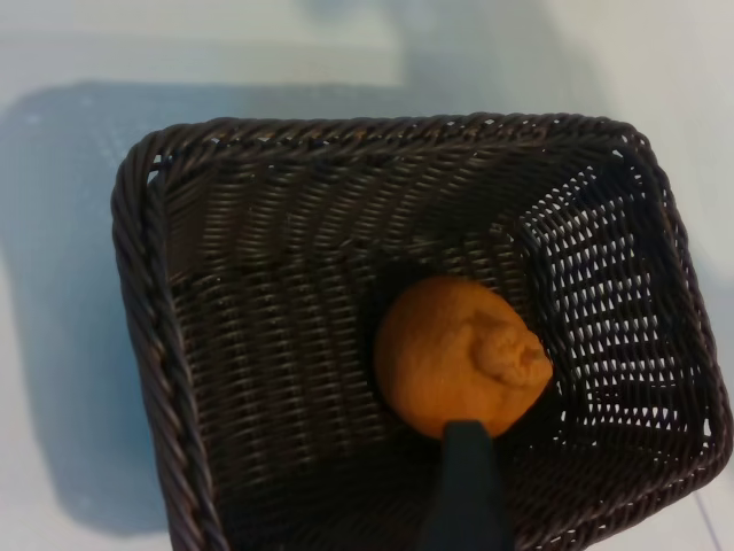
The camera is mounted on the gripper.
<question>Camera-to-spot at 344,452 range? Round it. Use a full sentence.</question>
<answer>The photo places the spot at 344,452 at a depth of 26 centimeters.</answer>
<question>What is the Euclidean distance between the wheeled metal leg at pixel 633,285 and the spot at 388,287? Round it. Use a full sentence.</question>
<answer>I can't answer that: there isn't a wheeled metal leg in the photo.</answer>
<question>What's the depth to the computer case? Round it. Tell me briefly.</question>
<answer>There isn't a computer case in this view.</answer>
